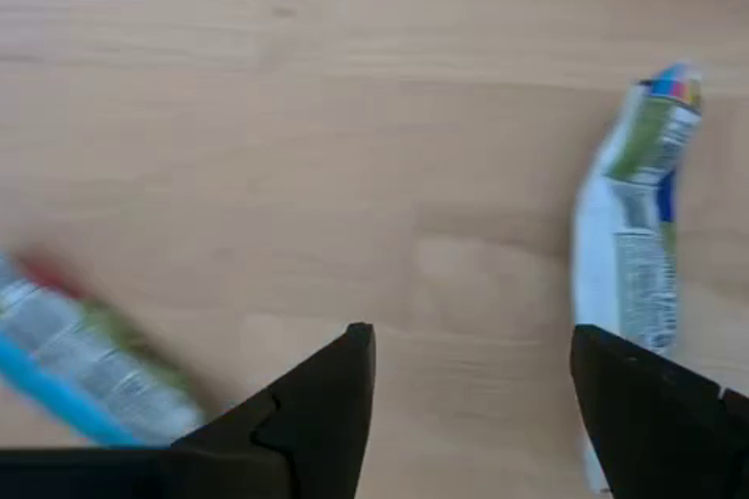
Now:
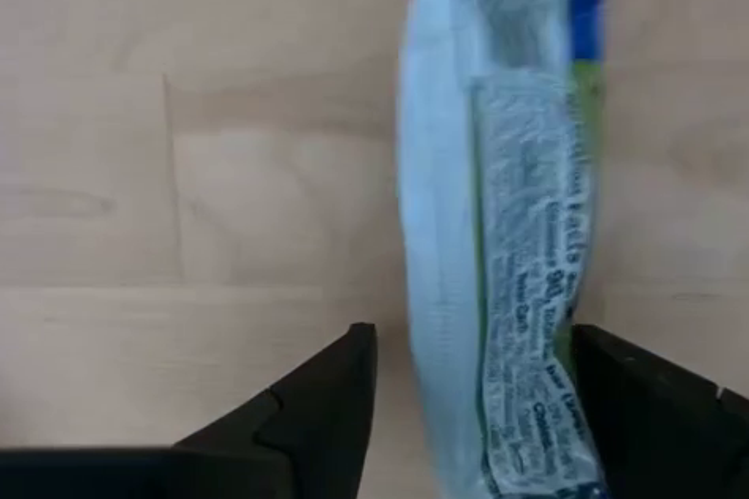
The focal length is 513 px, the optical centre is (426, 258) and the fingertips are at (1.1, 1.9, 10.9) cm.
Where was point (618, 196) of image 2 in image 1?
[687, 304]
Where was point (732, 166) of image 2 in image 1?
out of view
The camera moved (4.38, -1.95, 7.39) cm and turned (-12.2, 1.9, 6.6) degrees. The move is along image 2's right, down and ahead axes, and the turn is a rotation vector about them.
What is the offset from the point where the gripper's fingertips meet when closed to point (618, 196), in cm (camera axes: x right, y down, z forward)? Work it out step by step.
Match in image 1: (687, 304)
Lens distortion: small
Corrected for the turn = (687, 304) rotated by (12.2, -1.9, -6.6) degrees = (666, 165)
Parallax in x = 666 - 618 = 48 px
Pixels from centre = 666 - 426 = 240 px
Depth = (focal length × move right - pixels from centre × move ahead) / parallax = (513 × 4.38 - 240 × 7.39) / 48 = (2246.94 - 1773.6) / 48 = 473.34 / 48 = 9.9 cm
Right of the camera = (x - centre x) × depth / focal length = (618 - 426) × 9.9 / 513 = 3.7 cm
Down from the camera = (y - centre y) × depth / focal length = (196 - 258) × 9.9 / 513 = -1.2 cm
From the fingertips = (right, down, depth) - fingertips = (3.7, -1.2, 9.9) - (1.1, 1.9, 10.9) = (2.6, -3.1, -1.0) cm
Would closing now pinch that exact spot? no
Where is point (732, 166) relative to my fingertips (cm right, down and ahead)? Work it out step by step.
Match in image 1: out of view, so can't triangulate
Estimated depth ≈ 10.3 cm
Right of the camera = (x - centre x) × depth / focal length = (732 - 426) × 10.3 / 513 = 6.1 cm
Down from the camera = (y - centre y) × depth / focal length = (166 - 258) × 10.3 / 513 = -1.8 cm
From the fingertips = (right, down, depth) - fingertips = (6.1, -1.8, 10.3) - (1.1, 1.9, 10.9) = (5.0, -3.7, -0.6) cm
Would closing now pinch that exact spot? no
